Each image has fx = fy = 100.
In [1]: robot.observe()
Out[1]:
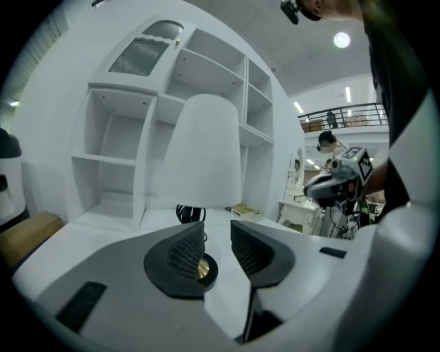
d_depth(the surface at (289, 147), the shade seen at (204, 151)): 111.4 centimeters
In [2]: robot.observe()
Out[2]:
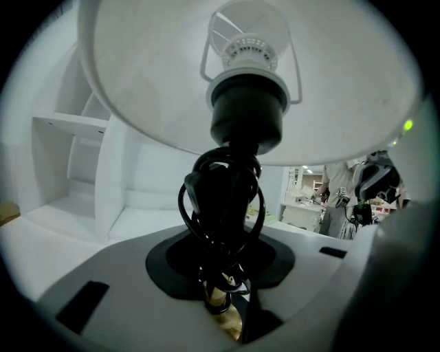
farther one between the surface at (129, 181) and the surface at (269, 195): the surface at (269, 195)
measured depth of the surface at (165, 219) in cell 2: 32.5 centimeters
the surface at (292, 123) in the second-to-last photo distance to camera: 134.8 centimeters
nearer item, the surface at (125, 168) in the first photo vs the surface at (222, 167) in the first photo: the surface at (222, 167) in the first photo
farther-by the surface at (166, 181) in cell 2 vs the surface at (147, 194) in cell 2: 7.3 centimeters
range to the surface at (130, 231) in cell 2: 19.5 centimeters
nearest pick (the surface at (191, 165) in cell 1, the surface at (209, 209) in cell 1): the surface at (191, 165) in cell 1
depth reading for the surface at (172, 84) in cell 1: 49.5 centimeters
